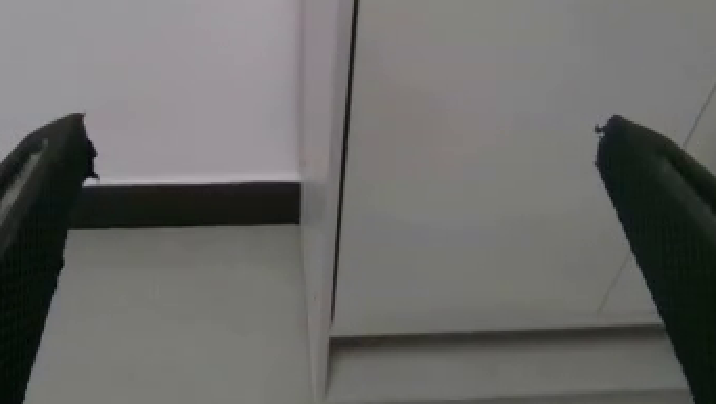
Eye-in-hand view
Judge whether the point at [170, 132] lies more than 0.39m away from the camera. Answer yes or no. Yes.
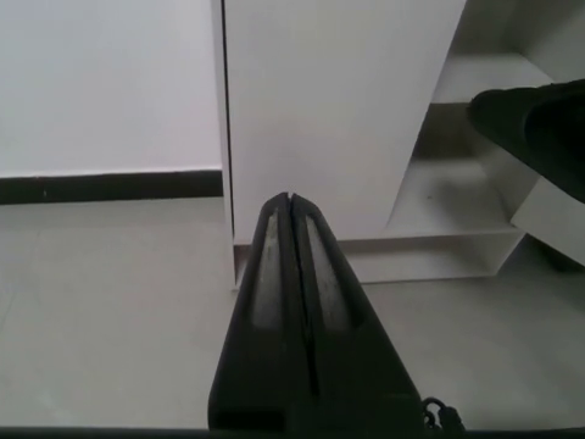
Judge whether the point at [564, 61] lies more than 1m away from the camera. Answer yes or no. No.
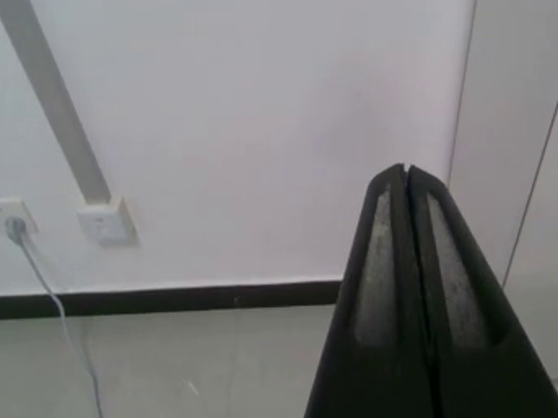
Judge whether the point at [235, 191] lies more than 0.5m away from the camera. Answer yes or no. Yes.
